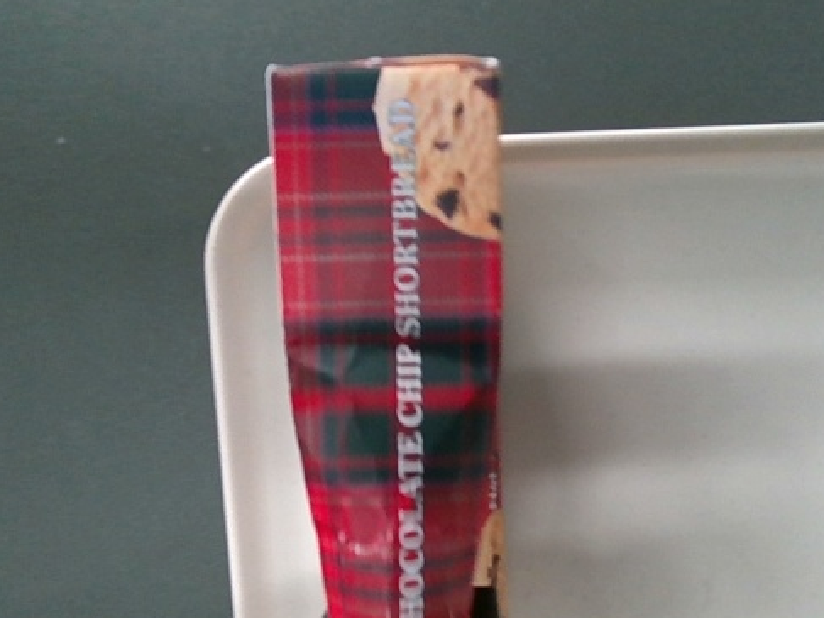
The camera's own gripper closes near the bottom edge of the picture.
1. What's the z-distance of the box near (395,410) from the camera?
10.7 centimeters
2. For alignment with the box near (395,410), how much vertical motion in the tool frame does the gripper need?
Up 6.0 centimeters
